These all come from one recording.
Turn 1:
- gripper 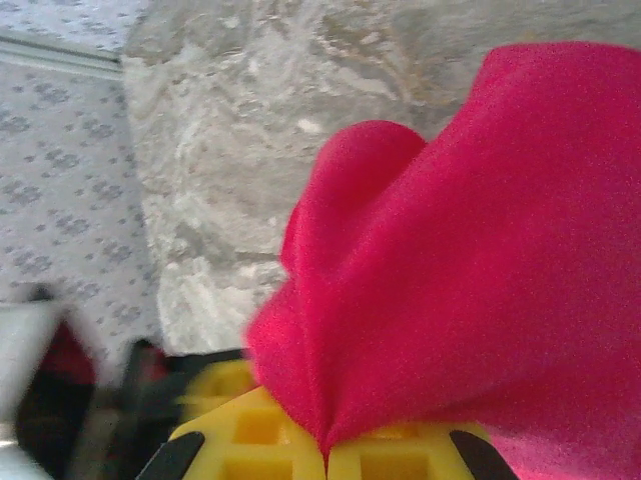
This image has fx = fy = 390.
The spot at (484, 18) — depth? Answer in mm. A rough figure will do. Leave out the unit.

254

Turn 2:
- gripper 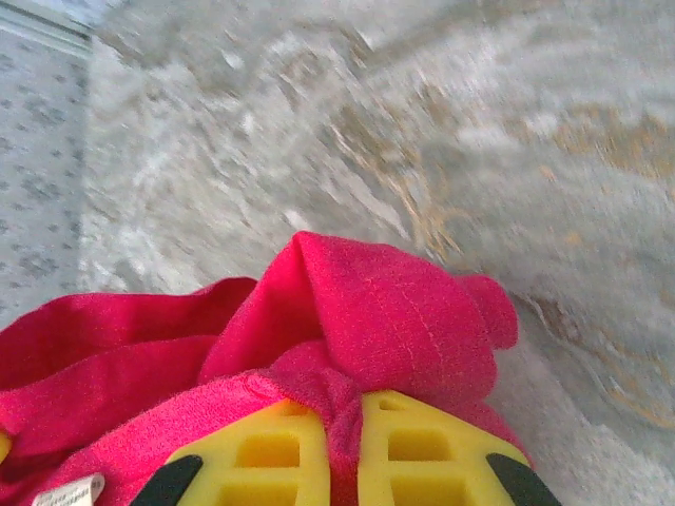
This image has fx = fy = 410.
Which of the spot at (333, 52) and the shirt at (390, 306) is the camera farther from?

spot at (333, 52)

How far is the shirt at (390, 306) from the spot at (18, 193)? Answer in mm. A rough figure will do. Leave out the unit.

701

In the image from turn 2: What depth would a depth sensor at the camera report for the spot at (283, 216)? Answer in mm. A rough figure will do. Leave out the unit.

344

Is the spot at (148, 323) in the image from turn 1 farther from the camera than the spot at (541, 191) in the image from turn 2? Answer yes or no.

yes

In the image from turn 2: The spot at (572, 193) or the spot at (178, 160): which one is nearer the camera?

spot at (572, 193)

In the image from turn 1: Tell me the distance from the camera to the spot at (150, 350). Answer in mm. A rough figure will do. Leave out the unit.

177

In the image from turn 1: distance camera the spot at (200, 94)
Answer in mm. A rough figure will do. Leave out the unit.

507

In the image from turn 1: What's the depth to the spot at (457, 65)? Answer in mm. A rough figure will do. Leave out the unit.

270

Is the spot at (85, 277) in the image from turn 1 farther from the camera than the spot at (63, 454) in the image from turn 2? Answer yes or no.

yes

